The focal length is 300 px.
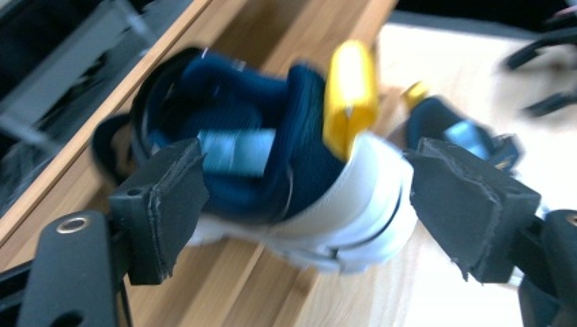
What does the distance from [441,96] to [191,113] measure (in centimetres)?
38.5

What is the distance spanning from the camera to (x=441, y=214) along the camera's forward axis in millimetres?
86

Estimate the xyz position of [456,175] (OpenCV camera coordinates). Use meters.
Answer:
(0.045, 0.003, 0.078)

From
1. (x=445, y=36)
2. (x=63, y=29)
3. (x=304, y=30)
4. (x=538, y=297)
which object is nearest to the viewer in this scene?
(x=538, y=297)

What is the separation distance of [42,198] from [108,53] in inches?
82.74

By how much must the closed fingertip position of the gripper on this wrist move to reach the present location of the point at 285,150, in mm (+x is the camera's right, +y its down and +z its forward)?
(-6, -1, 25)

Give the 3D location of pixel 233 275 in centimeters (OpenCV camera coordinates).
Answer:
(-3.4, 6.9, 18.3)

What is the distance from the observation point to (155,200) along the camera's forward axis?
0.070 m

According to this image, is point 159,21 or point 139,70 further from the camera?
point 159,21

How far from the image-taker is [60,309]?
0.150ft

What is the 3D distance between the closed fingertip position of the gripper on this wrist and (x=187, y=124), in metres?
0.079

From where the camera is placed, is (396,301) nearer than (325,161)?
No

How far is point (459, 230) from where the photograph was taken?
7.9cm

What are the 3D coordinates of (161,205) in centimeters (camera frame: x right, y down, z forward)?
(-3.1, 1.0, 7.3)

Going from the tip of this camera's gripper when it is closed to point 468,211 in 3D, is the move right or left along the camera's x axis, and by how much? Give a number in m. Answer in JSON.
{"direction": "right", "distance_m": 0.041}

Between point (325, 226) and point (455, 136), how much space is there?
203 millimetres

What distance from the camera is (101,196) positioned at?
259mm

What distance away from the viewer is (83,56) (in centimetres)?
152.5

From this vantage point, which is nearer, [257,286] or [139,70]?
[139,70]

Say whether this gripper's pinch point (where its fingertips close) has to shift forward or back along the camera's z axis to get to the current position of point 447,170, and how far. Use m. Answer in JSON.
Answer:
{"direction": "back", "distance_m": 0.026}

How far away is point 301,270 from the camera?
1.158 feet

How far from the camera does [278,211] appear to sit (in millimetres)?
139

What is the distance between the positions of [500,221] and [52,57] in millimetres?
1908

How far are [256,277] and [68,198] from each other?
0.218 m

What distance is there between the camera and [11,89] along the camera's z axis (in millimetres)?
1372

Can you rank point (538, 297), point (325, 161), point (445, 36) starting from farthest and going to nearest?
point (445, 36) → point (325, 161) → point (538, 297)

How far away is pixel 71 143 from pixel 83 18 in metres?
1.808
